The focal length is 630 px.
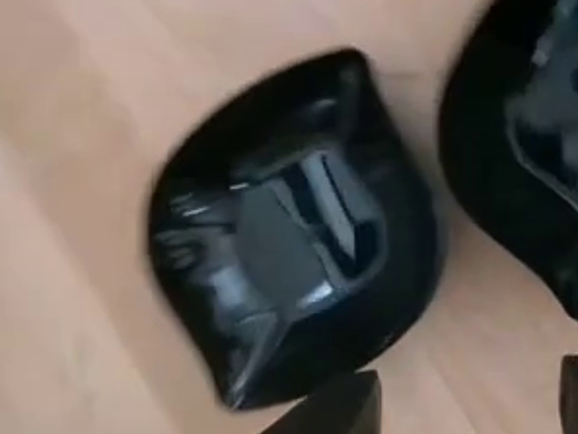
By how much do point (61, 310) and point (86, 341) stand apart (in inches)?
0.56

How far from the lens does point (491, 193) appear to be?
16.2cm

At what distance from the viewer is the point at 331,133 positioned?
17.3 cm

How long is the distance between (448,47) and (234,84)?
0.069m

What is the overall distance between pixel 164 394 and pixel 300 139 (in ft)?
0.355

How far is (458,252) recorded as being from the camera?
190mm

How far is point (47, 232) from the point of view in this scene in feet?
0.781

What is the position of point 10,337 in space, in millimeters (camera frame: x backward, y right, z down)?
(-247, -99, 44)

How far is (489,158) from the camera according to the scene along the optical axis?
0.162m

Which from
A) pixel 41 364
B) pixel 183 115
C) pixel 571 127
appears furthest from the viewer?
pixel 41 364

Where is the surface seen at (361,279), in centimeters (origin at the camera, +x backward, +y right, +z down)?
(-17.1, 2.0, 1.7)

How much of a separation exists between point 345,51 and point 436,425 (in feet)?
0.389

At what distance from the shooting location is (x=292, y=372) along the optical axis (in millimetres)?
182

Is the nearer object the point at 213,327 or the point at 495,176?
the point at 495,176

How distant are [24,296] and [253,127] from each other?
117 mm

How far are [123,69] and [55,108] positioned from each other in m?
0.029

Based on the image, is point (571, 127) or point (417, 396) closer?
point (571, 127)

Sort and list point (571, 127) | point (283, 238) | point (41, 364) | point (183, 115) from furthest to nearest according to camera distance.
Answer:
point (41, 364) > point (183, 115) > point (283, 238) > point (571, 127)

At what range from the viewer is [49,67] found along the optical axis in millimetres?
233

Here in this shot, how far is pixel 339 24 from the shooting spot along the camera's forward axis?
0.199 metres

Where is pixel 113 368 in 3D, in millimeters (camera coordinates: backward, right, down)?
(-233, -61, 54)

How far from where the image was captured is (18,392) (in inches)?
9.74

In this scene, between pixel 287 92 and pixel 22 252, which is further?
pixel 22 252
